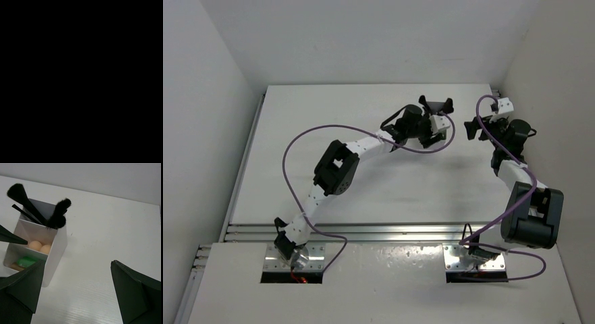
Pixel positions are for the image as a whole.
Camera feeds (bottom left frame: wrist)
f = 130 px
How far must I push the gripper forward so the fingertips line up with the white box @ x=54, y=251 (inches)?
Estimated 3.9in.
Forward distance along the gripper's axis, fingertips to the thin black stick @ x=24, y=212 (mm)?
164mm or so.
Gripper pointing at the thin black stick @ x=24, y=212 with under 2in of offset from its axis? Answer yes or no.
No
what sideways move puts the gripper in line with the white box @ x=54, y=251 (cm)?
Estimate: 5.1cm left.
